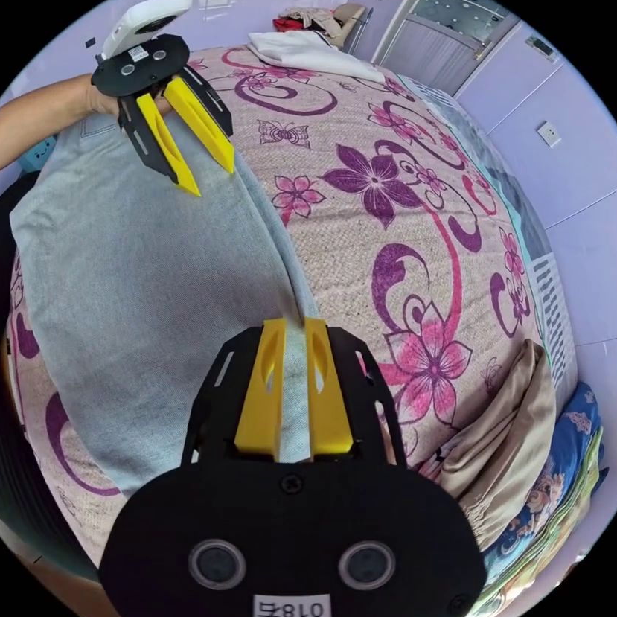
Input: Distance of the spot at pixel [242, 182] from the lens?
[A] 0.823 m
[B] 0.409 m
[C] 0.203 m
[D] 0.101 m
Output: [C]
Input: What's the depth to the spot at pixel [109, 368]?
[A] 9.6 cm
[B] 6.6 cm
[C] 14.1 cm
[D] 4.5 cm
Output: [C]
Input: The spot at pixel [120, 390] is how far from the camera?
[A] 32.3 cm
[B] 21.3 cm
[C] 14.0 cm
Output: [C]
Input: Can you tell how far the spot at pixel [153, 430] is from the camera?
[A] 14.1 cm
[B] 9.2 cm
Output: [A]
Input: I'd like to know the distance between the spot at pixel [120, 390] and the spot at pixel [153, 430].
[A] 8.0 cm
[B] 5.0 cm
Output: [B]
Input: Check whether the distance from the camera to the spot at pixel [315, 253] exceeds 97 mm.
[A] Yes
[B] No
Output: [A]
